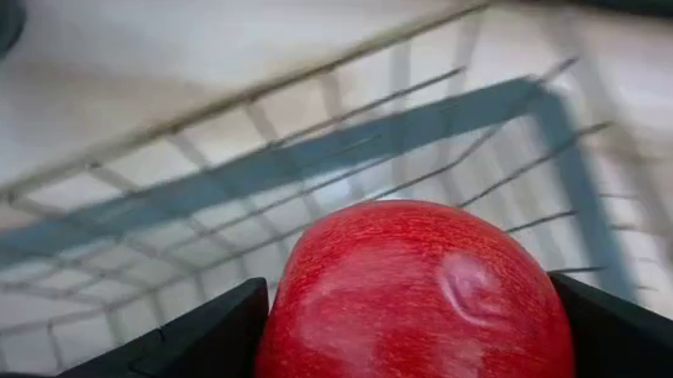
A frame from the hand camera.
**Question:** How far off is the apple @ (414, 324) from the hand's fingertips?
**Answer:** 1.4 inches

